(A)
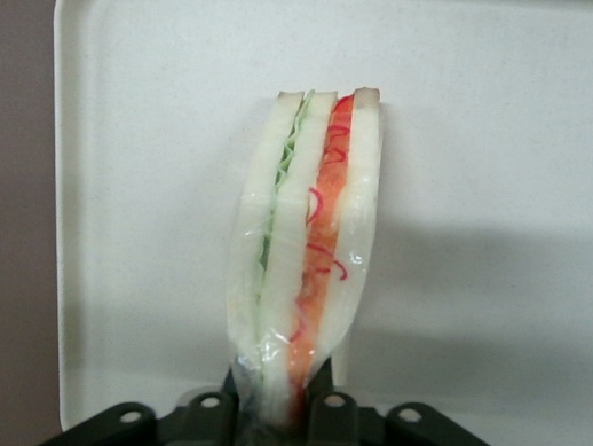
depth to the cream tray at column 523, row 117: 19.8 cm.
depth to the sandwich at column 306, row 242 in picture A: 15.1 cm.
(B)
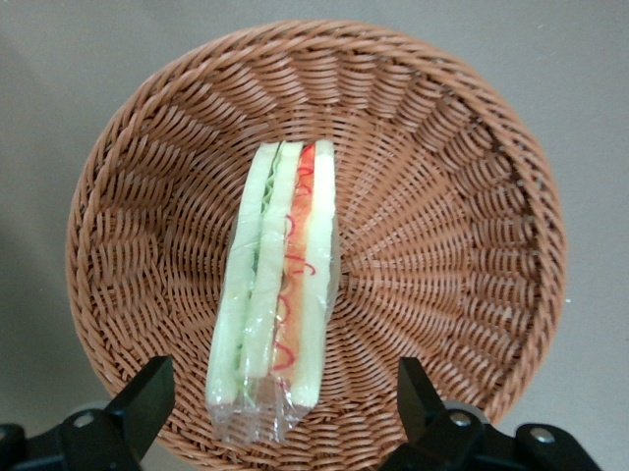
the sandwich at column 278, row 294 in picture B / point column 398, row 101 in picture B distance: 13.7 cm.
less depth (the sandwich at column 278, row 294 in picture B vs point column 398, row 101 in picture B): The sandwich at column 278, row 294 in picture B.
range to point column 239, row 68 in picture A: 21.1 cm.
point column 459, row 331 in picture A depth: 21.7 cm.
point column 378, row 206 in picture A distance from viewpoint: 21.3 cm.
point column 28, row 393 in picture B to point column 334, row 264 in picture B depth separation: 9.2 cm.
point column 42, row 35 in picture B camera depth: 24.1 cm.
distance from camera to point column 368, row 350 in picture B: 27.7 cm.
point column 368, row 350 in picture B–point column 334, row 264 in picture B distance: 10.2 cm.
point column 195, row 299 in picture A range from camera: 23.2 cm.
